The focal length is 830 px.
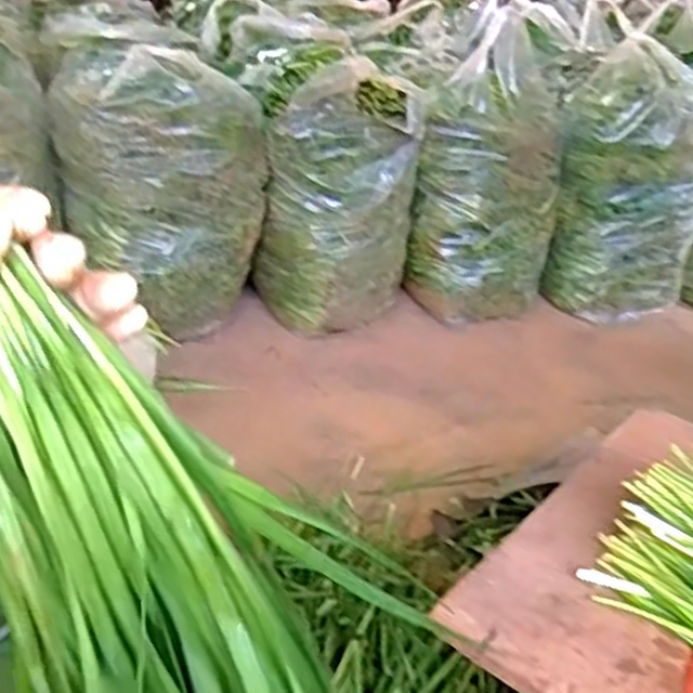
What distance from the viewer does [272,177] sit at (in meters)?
1.500

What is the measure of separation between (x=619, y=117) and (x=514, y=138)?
222 mm

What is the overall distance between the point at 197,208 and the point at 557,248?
0.774 m

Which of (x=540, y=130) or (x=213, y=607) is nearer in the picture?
(x=213, y=607)

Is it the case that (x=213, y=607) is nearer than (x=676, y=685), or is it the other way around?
(x=213, y=607)

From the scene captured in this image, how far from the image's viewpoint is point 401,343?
1668 millimetres

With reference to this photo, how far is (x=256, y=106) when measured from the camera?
1.419 metres

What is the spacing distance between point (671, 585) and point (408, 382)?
0.929m

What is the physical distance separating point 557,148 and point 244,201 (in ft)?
2.115

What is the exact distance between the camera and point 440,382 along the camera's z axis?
1564 mm

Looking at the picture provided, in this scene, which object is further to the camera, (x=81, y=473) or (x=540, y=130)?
(x=540, y=130)

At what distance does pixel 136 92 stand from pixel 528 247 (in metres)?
0.829

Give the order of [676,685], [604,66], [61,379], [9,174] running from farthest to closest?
[604,66] > [9,174] > [676,685] > [61,379]

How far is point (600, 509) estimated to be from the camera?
72.6 centimetres

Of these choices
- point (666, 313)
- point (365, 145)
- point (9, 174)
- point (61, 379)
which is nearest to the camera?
point (61, 379)

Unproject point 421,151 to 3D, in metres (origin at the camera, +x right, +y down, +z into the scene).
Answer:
(0.144, -0.375, 1.593)

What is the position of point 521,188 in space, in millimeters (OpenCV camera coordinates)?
(345, -312, 1645)

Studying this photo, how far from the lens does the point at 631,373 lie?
1.748m

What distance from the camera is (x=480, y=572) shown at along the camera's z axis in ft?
2.135

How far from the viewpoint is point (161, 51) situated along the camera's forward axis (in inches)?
58.05

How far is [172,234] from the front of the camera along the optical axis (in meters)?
1.444

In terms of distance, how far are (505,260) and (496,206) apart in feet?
0.368

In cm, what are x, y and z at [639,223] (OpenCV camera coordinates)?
(60.3, -25.4, 172.1)
